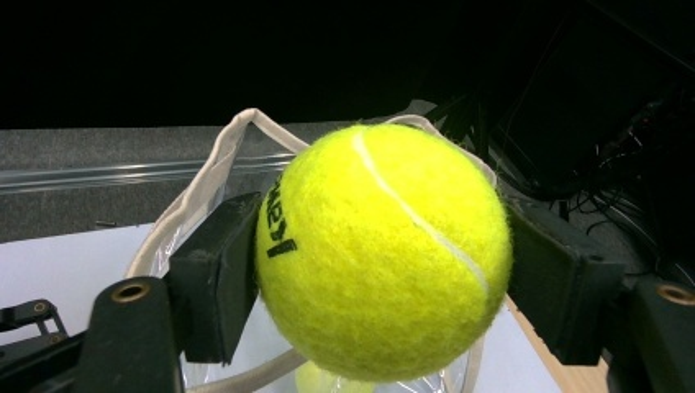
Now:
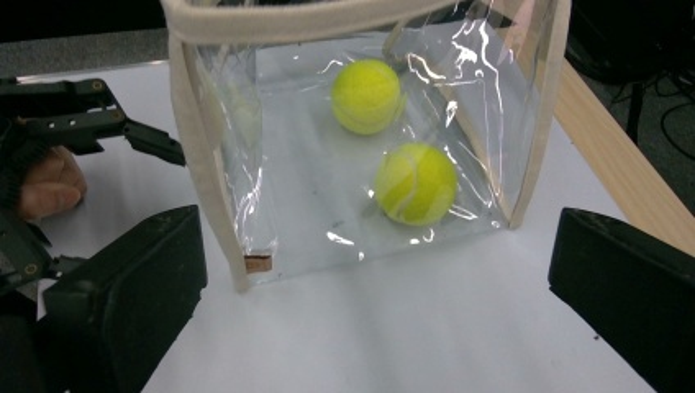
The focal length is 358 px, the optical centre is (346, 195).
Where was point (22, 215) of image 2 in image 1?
moved
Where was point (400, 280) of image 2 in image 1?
out of view
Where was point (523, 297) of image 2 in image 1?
out of view
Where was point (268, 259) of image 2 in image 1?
out of view
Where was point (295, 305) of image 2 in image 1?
out of view
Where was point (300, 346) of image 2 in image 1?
out of view
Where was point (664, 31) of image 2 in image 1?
[577, 162]
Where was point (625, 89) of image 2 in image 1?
[554, 205]
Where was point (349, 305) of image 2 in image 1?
out of view
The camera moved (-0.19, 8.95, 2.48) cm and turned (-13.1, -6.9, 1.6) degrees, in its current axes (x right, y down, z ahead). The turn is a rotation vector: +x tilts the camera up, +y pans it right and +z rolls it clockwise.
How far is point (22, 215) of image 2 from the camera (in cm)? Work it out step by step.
In image 1: it moved, so can't triangulate
Depth: about 20.4 cm
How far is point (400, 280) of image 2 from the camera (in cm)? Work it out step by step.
In image 1: out of view, so can't triangulate
Depth: about 29.0 cm
